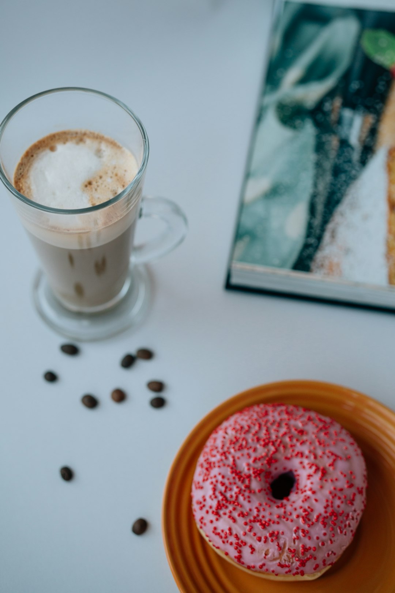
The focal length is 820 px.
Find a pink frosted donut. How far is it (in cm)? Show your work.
Pixel: (279, 490)
Edge pixels: (246, 408), (316, 577)
Size in the image = √((316 − 246)² + (577 − 408)²) = 183 px
Physical size ≈ 9.2 cm
Distance = focal length × physical size / size in the image = 820 × 9.2 / 183 = 41.2 cm
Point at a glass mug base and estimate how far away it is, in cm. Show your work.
Pixel: (98, 320)
Edge pixels: (40, 316), (148, 302)
Size in the image = √((148 − 40)² + (316 − 302)²) = 109 px
Physical size ≈ 6.5 cm
Distance = focal length × physical size / size in the image = 820 × 6.5 / 109 = 48.9 cm
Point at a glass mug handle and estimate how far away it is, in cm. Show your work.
Pixel: (166, 235)
Edge pixels: (149, 261), (170, 200)
Size in the image = √((170 − 149)² + (261 − 200)²) = 65 px
Physical size ≈ 3.8 cm
Distance = focal length × physical size / size in the image = 820 × 3.8 / 65 = 47.9 cm
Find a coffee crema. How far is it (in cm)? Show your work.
Pixel: (74, 170)
Edge pixels: (14, 175), (136, 164)
Size in the image = √((136 − 14)² + (175 − 164)²) = 122 px
Physical size ≈ 6.2 cm
Distance = focal length × physical size / size in the image = 820 × 6.2 / 122 = 41.7 cm
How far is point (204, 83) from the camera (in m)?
0.542
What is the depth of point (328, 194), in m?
0.504
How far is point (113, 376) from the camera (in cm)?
47.5
